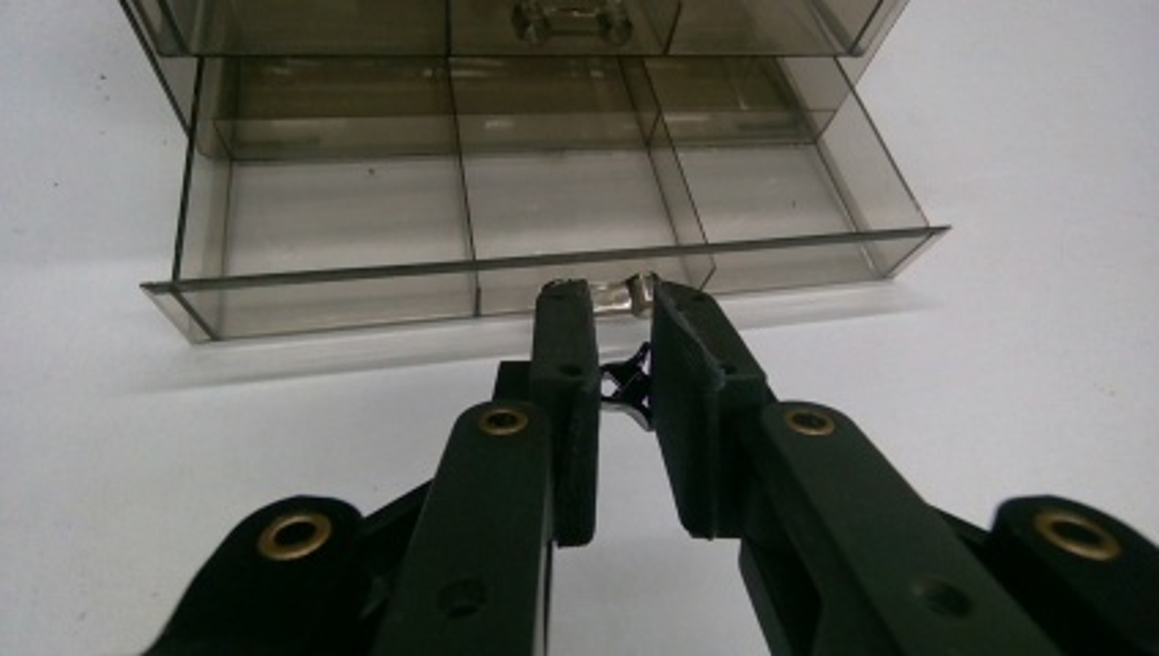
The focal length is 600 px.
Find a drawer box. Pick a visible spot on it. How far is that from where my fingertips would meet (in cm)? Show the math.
Where the fingertips would meet: at (632, 338), depth ≈ 11.2 cm
Drawer box: at (411, 184), depth ≈ 20.2 cm
Ahead = object depth - fingertip depth = 20.2 - 11.2 = 9.0 cm
Right of the fingertips ≈ -6.7 cm
Down from the fingertips ≈ -5.1 cm
Straight-line distance = sqrt(ahead^2 + right^2 + down^2) = sqrt(9.0^2 + (-6.7)^2 + (-5.1)^2) = 12.3 cm
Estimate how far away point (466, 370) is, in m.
0.172
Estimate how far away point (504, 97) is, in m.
0.225
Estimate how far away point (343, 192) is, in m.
0.196
